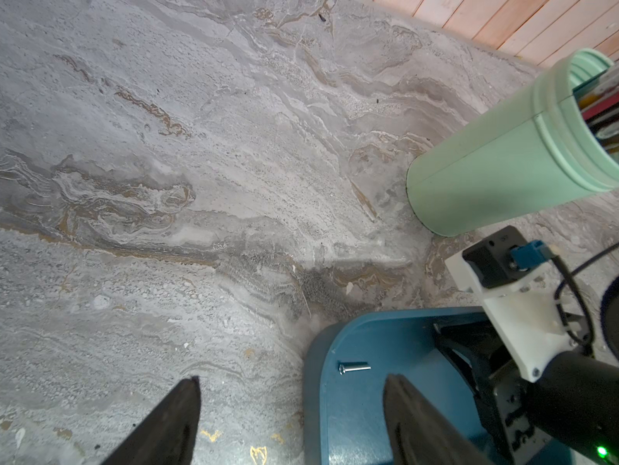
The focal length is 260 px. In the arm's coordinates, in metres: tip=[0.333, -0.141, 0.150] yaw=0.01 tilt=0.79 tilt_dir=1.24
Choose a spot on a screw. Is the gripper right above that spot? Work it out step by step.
Screw: pixel (356, 365)
Going straight down, the gripper lands at: (241, 344)
Error right in the picture ≈ 0.106 m
Error up in the picture ≈ -0.021 m
Picture right, in the arm's axes = (cos(yaw), sin(yaw)) = (cos(0.01), sin(0.01)) = (1.000, 0.010)
Picture up, in the arm's axes = (-sin(yaw), cos(yaw)) = (-0.010, 1.000)
Move = error right × picture right + error up × picture up = 0.106 × (1.000, 0.010) + (-0.021) × (-0.010, 1.000) = (0.106, -0.020) m
New position = tip + move = (0.333, -0.141) + (0.106, -0.020) = (0.439, -0.161) m
Distance to move = √(0.106² + (-0.020)²) = 0.108 m
Lined up (within 0.02 m)? 0.108 ≥ 0.02, so no
